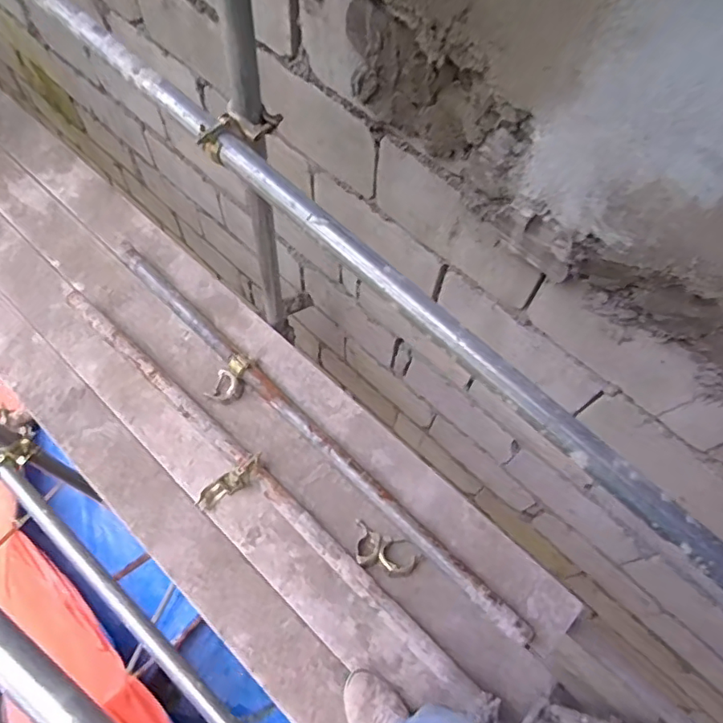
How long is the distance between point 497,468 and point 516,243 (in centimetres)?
95.1

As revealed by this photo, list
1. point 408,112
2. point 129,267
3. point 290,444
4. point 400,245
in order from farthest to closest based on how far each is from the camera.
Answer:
point 129,267
point 290,444
point 400,245
point 408,112

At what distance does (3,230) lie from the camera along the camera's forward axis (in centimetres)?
172.2

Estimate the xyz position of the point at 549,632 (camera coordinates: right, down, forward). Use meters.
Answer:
(0.431, 0.623, 1.224)

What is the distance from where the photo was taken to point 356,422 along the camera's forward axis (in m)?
1.415

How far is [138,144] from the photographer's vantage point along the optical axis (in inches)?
82.99

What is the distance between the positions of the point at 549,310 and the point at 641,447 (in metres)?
0.354

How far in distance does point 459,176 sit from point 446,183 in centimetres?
4.8

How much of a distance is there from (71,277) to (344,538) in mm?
1152

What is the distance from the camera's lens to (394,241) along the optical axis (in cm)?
123.5

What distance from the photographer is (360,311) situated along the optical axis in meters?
1.649

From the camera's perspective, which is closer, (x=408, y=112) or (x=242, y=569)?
(x=408, y=112)

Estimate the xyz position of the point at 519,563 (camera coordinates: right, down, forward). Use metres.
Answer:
(0.378, 0.484, 1.275)

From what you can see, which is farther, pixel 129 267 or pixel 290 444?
pixel 129 267

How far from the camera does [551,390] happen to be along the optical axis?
45.85 inches

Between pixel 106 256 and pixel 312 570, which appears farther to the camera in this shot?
pixel 106 256

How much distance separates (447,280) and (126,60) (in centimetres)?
73.9

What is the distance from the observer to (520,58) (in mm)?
659

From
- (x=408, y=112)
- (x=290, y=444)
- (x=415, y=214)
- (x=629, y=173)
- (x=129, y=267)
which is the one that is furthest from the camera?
(x=129, y=267)

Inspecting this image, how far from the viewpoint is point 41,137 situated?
190.1 cm

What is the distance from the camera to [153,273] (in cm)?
158.3

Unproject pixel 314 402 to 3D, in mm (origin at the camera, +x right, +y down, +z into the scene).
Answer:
(-127, 110, 1443)

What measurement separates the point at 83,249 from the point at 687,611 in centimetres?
204.4
